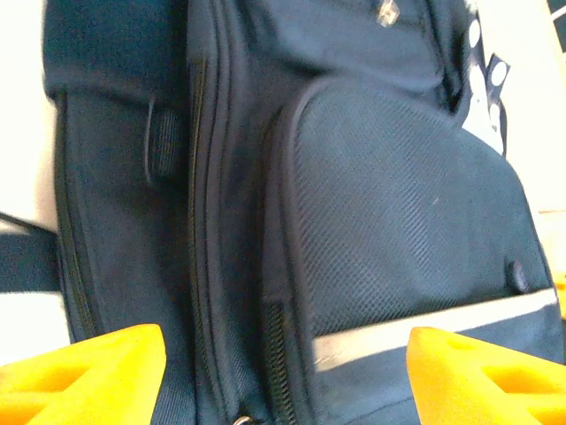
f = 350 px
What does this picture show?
It shows a close-up of a dark backpack with zippers, a textured front pocket and a pale stripe, lying on a light surface.
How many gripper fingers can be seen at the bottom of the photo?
Two fingers
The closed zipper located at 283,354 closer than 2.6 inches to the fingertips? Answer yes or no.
Yes
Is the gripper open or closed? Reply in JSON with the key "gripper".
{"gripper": "open"}
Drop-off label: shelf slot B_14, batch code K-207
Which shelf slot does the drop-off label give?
The label gives shelf slot B_14.
